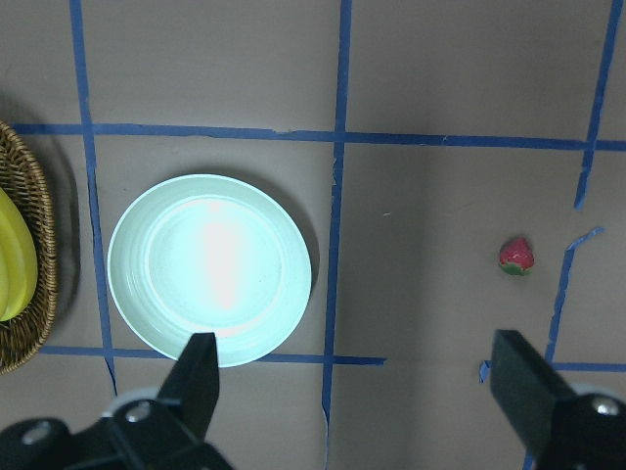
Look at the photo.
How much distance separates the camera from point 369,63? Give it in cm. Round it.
41 cm, roughly.
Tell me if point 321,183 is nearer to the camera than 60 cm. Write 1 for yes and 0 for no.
1
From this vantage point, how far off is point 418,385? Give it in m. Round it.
The depth is 0.51 m.
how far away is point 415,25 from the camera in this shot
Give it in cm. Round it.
The camera is 41 cm from point 415,25.
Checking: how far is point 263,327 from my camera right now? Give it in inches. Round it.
About 19 in.
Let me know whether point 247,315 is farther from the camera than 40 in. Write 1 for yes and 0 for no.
0
